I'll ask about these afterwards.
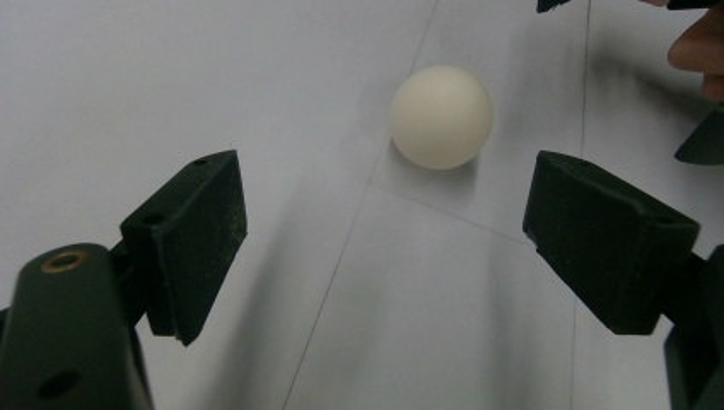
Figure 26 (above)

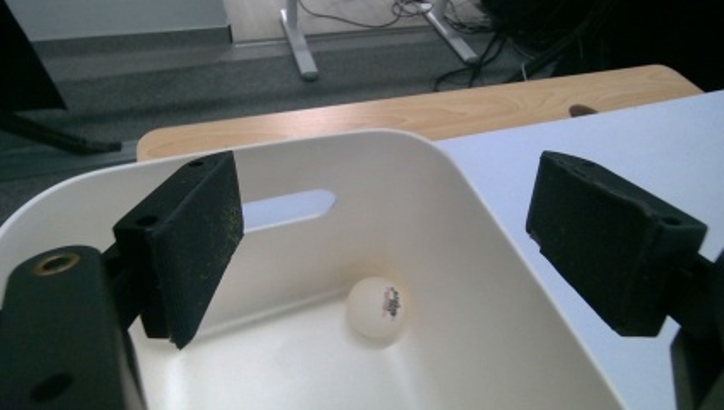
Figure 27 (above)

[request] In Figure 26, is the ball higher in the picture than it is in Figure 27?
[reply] yes
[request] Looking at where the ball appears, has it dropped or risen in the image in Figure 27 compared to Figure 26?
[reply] dropped
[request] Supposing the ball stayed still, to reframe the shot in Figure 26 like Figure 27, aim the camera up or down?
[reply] up
